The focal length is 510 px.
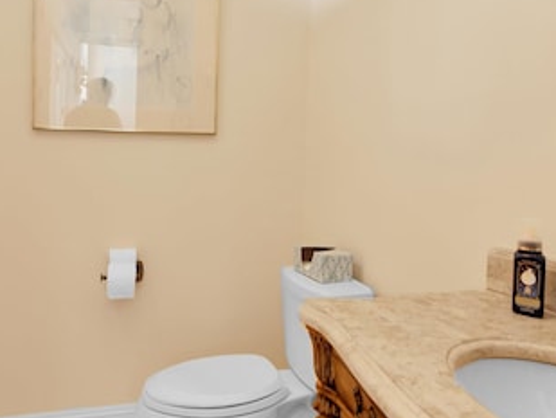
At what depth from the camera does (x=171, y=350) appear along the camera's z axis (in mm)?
2298

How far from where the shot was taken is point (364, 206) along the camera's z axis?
6.17 feet

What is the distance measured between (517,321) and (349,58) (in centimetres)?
129

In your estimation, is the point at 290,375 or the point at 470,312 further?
the point at 290,375

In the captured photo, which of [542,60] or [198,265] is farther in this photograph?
[198,265]

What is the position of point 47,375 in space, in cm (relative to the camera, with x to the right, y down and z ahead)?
(-94, 66, 217)

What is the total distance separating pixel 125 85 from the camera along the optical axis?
2.11m

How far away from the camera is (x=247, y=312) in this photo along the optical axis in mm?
2392

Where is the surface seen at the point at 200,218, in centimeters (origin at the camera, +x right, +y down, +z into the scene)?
(-34, 4, 228)

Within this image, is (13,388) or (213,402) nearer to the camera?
(213,402)

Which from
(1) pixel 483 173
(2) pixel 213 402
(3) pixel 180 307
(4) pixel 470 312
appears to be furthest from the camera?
(3) pixel 180 307

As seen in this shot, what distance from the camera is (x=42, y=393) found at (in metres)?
2.17

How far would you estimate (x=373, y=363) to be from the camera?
0.73 metres

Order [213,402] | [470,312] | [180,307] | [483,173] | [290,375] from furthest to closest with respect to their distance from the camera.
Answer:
1. [180,307]
2. [290,375]
3. [213,402]
4. [483,173]
5. [470,312]

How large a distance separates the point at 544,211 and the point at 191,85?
5.04 ft

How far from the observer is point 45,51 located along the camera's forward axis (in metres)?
2.01

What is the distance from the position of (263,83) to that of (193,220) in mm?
695

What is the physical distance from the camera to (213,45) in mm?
2207

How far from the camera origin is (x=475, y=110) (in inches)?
51.1

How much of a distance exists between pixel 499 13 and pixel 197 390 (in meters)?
1.41

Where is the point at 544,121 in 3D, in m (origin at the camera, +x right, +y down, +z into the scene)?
(0.58, -0.19, 1.10)

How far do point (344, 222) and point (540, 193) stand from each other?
968 mm

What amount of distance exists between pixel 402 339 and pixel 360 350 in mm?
77
